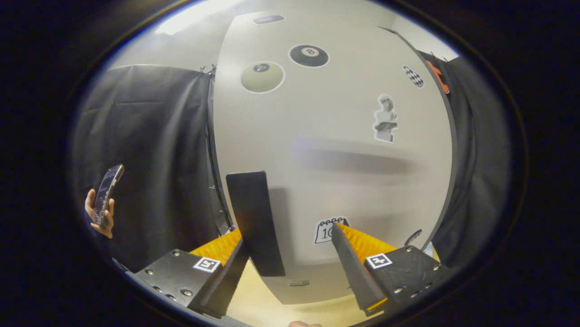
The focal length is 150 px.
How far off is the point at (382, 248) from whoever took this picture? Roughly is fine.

About 3 in

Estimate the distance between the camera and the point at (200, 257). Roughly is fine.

About 3 in

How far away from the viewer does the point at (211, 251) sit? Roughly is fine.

About 3 in

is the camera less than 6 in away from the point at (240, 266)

Yes

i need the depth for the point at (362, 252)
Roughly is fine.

About 3 in

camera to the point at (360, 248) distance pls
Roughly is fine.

About 3 in

